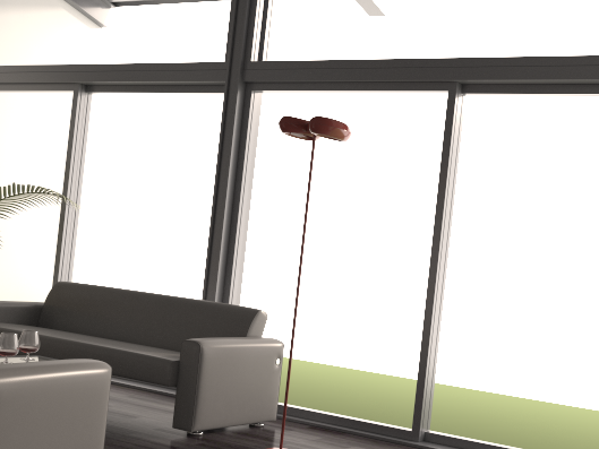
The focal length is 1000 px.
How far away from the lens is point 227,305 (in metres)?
6.36

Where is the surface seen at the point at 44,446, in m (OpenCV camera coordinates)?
(-0.96, 0.84, 3.79)

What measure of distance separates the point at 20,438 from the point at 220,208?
3416 mm

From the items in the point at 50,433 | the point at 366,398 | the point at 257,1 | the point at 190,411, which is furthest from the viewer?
the point at 366,398

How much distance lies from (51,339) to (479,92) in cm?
299

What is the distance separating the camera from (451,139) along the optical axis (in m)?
6.08

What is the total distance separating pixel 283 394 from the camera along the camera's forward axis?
7.70 meters

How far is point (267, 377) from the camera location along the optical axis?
19.9ft

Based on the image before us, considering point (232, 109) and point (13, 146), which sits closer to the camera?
point (232, 109)

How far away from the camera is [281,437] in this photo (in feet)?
17.4

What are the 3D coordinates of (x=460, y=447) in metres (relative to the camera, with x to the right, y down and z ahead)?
(0.96, 1.34, 5.94)

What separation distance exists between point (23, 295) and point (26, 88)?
7.74 ft

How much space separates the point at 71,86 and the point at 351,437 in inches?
144

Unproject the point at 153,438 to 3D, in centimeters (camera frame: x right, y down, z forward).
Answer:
(-79, 116, 541)

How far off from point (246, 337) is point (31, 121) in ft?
15.0

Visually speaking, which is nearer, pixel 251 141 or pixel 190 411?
pixel 190 411

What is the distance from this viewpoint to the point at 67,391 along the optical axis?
153 inches

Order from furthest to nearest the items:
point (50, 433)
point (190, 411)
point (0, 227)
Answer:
point (0, 227) > point (190, 411) > point (50, 433)

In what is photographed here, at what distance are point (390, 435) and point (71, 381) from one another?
2.72 m

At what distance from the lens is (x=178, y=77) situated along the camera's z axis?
7.26m

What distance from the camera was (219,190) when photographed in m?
6.95

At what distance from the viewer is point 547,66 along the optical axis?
5730mm
